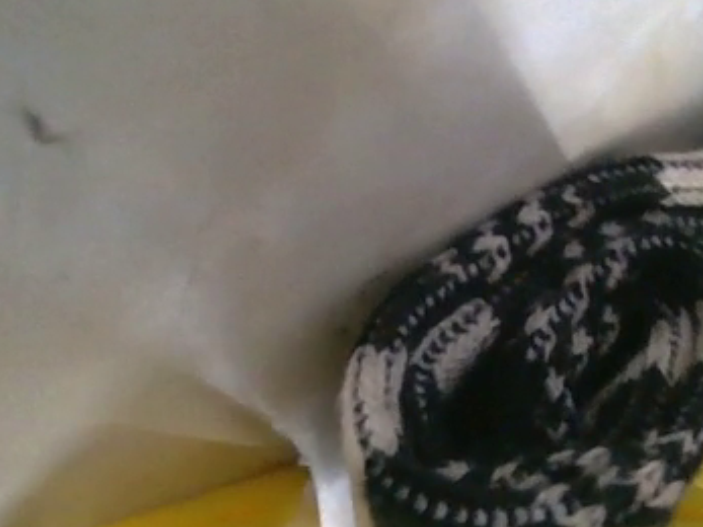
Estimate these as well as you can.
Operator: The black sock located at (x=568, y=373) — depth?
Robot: 76 millimetres
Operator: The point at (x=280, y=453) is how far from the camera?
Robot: 88 millimetres
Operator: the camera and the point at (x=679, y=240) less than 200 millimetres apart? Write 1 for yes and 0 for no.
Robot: 1
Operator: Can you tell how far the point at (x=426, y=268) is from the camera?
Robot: 75 millimetres
